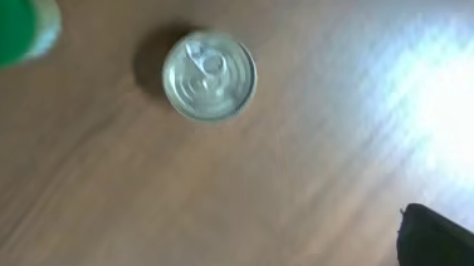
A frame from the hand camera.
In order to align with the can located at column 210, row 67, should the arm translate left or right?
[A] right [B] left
A
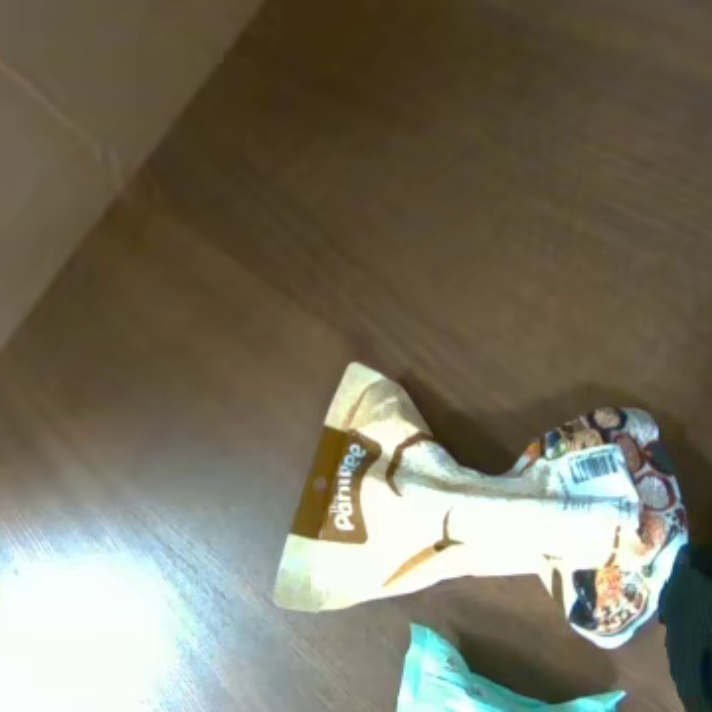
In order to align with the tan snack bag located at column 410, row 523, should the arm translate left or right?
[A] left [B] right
B
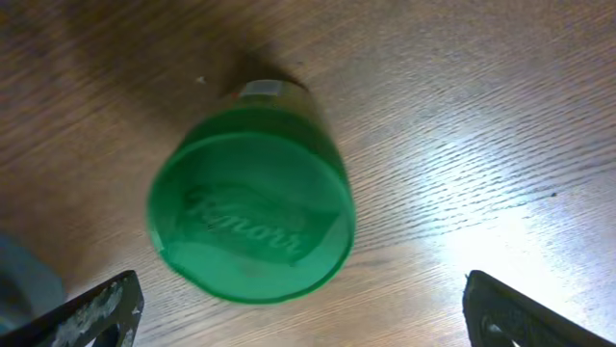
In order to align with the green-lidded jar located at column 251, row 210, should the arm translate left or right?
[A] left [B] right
A
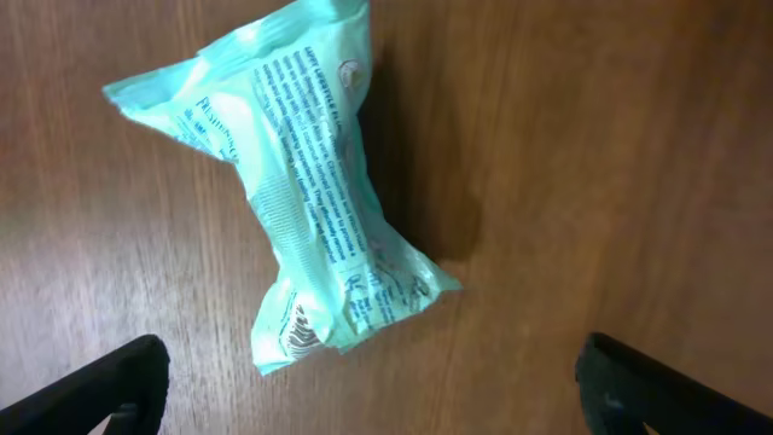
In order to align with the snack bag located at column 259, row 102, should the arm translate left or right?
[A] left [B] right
A
